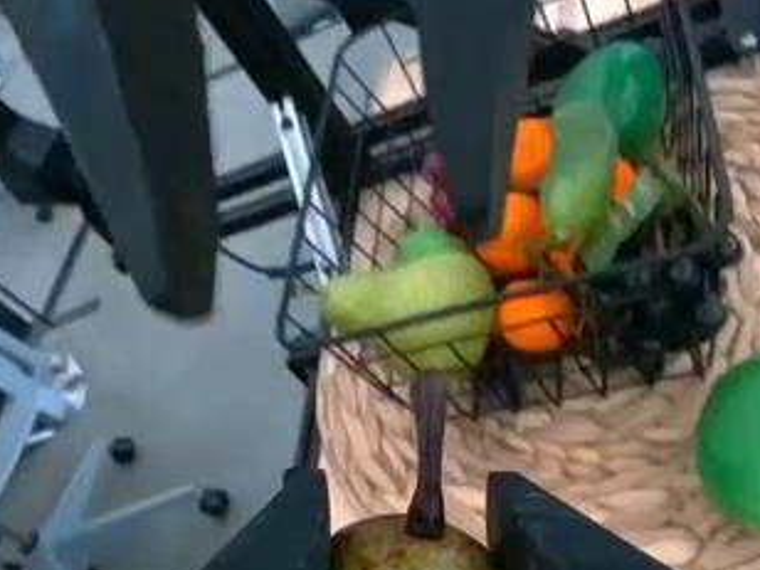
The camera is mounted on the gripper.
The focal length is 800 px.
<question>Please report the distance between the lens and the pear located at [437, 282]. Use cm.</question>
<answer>It's 41.1 cm away.</answer>
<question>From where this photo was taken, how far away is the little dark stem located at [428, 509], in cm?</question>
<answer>10.2 cm.</answer>
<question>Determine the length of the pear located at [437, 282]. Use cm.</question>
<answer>8.6 cm.</answer>
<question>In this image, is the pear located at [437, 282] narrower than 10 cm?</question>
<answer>yes</answer>
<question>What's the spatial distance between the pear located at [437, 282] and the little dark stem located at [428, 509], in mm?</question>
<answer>About 318 mm apart.</answer>
